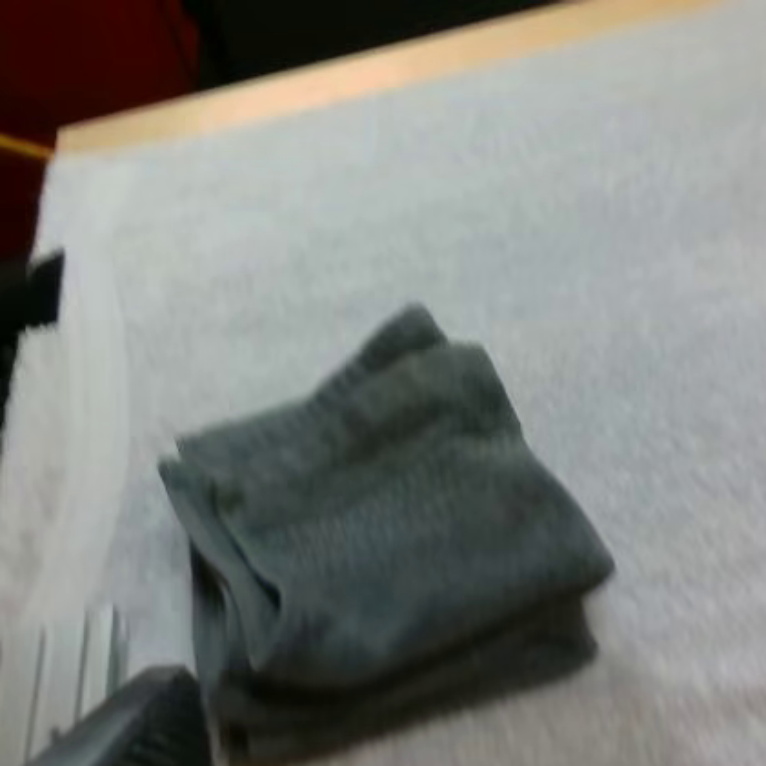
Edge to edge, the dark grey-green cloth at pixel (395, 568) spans 0.149 m.
